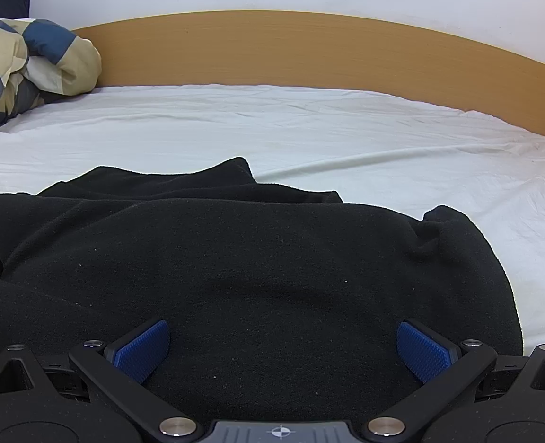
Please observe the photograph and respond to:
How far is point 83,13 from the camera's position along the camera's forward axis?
91.7cm

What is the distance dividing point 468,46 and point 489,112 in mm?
199

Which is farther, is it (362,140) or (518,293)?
(362,140)

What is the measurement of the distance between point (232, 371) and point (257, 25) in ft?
3.06

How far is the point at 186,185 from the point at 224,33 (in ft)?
2.45

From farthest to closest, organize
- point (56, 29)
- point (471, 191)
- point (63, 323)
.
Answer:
1. point (56, 29)
2. point (471, 191)
3. point (63, 323)

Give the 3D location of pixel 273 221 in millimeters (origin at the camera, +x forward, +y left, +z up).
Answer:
(189, 0, 0)

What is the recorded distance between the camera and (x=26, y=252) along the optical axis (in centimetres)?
18.0

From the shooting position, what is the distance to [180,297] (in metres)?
0.15

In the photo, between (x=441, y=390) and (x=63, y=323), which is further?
(x=63, y=323)

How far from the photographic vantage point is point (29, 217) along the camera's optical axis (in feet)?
0.64

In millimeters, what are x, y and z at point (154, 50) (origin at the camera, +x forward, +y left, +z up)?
(914, 345, 503)

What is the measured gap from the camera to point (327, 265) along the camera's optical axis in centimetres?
16.7

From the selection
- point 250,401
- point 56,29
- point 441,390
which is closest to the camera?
point 441,390

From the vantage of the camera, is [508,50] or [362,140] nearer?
[362,140]

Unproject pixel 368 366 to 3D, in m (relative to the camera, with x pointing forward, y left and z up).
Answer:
(0.120, -0.035, -0.053)

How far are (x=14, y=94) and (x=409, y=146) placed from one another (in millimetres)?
957

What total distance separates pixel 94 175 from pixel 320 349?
299 millimetres

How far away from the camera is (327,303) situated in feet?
0.50

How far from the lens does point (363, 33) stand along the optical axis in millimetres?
812

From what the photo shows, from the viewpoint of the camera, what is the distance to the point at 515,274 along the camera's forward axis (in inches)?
9.01

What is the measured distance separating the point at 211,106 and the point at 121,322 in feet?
2.00

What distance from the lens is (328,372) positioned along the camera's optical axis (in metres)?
0.12
